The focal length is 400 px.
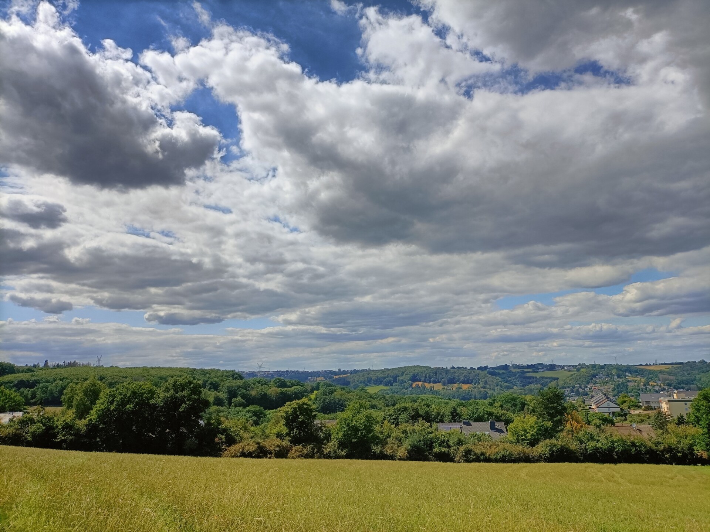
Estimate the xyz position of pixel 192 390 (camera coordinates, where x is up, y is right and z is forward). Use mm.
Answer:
(-15284, -19948, 48625)

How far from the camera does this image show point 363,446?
51.2 meters

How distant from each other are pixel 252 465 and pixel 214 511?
2090 centimetres

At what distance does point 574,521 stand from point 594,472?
32.2 meters

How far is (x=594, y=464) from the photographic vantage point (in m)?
47.2

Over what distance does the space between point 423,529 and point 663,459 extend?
5740cm

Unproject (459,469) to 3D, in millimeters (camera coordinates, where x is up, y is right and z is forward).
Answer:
(-18919, 9692, 36969)

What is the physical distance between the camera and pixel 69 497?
8.16 meters

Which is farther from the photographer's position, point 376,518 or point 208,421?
point 208,421

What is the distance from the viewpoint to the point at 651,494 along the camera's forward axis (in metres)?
27.1

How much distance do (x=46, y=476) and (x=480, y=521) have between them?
38.7ft

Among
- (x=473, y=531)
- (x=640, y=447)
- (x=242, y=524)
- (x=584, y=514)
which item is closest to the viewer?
(x=242, y=524)

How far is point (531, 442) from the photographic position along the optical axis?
66.1 metres

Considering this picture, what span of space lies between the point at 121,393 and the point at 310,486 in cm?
3928

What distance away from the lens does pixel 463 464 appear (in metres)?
42.5

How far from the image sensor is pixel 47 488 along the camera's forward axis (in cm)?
853

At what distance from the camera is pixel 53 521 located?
21.8 feet

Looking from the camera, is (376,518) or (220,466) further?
(220,466)

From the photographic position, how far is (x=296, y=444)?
51156 mm

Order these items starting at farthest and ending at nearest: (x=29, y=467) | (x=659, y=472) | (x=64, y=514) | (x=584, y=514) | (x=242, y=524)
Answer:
(x=659, y=472)
(x=584, y=514)
(x=29, y=467)
(x=242, y=524)
(x=64, y=514)

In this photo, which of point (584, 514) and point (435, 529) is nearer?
point (435, 529)

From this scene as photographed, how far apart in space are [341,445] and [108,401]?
28.2 metres

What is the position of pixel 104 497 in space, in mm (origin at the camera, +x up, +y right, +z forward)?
(-5133, -5559, 8797)
